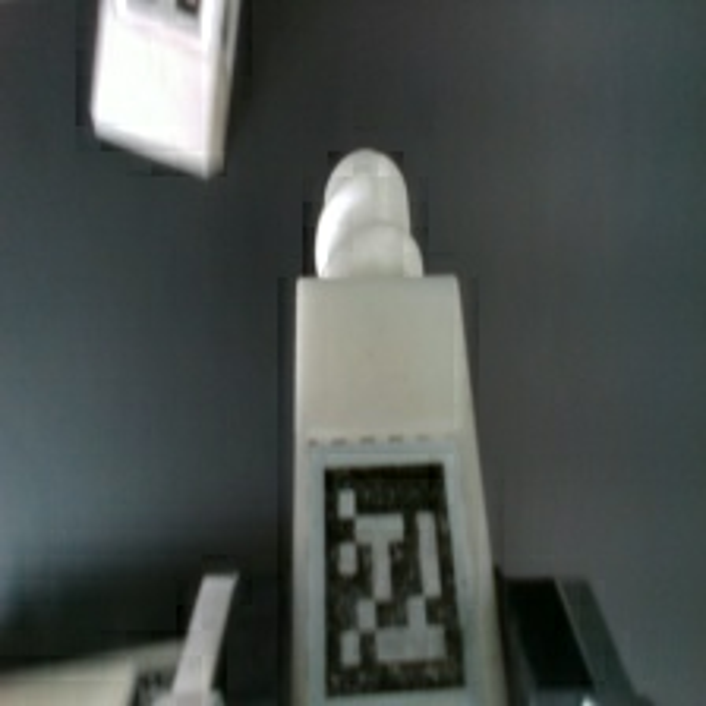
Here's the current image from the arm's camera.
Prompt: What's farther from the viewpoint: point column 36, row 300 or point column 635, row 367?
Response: Point column 635, row 367.

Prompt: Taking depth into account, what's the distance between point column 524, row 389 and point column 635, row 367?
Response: 1.8 inches.

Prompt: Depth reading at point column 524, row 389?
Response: 7.6 inches.

